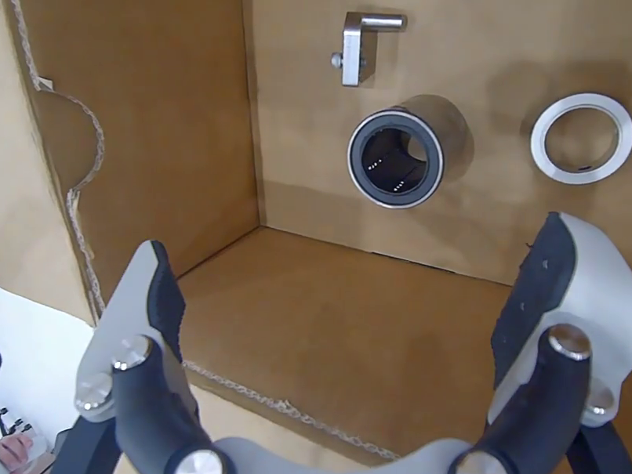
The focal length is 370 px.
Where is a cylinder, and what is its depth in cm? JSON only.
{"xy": [431, 128], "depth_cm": 17.9}
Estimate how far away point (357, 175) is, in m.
0.197
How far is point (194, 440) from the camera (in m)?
0.062
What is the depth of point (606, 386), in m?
0.072
